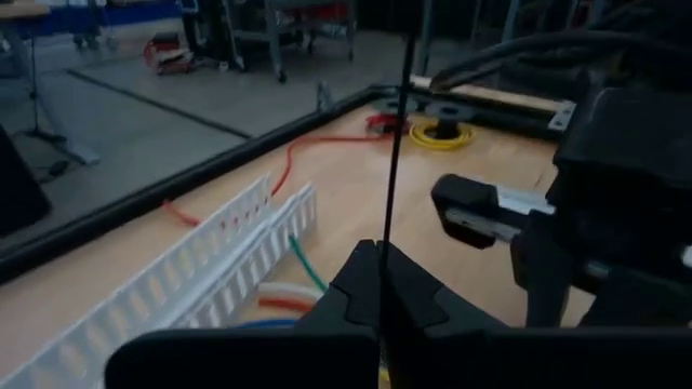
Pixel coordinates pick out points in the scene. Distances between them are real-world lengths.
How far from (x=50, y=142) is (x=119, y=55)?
2.571 meters

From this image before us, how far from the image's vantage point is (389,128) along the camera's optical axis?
0.504m

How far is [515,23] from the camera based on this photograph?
7.536 feet

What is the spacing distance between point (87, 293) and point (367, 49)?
438.4 cm

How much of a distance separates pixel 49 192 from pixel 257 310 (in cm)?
208.3

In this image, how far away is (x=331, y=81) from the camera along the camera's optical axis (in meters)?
3.210

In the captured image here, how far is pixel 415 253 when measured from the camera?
0.299m

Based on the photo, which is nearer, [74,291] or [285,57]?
[74,291]

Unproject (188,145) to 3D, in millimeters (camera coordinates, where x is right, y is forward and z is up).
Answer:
(-1003, 2191, 329)

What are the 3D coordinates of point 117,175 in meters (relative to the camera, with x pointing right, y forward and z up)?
(-1.260, 1.893, 0.120)

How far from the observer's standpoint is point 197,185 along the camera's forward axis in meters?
0.390

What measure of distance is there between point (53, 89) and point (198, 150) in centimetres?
220.9

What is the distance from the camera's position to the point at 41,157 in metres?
2.044

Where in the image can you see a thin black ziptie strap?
[395, 151]

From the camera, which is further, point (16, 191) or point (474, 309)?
point (16, 191)

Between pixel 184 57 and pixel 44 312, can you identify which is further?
pixel 184 57

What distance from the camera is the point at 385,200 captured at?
366 mm

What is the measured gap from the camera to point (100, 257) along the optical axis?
0.302m
